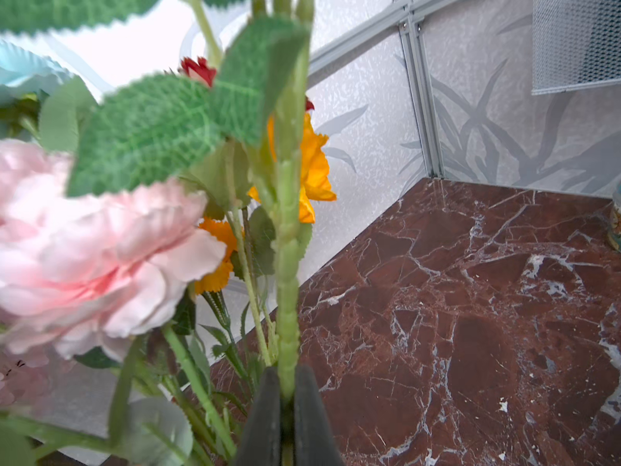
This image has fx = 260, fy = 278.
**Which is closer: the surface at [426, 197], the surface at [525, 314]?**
Looks like the surface at [525, 314].

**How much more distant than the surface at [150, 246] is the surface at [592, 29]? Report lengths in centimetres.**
29.9 cm, approximately.

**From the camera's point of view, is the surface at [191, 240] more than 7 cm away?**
Yes.

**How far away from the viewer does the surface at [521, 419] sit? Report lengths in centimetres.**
That's 31.5 cm.

